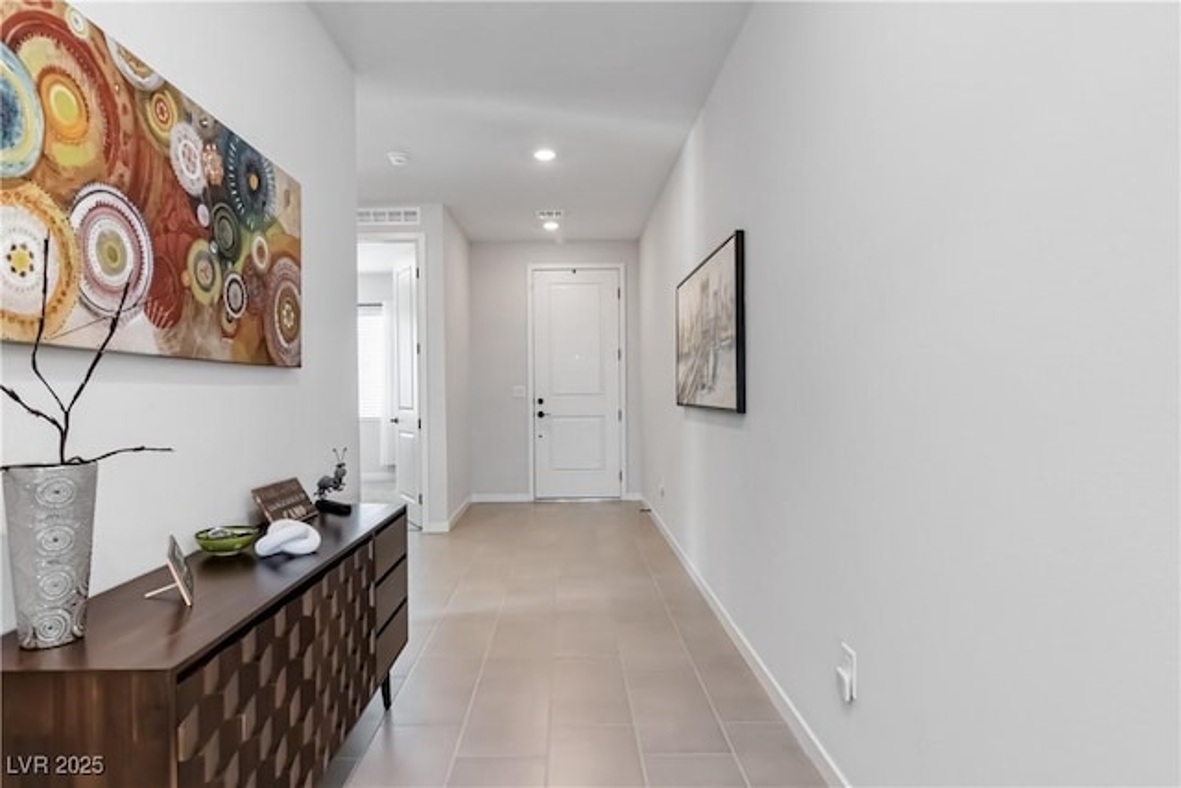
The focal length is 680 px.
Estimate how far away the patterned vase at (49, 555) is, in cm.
114.6
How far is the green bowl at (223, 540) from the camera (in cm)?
177.1
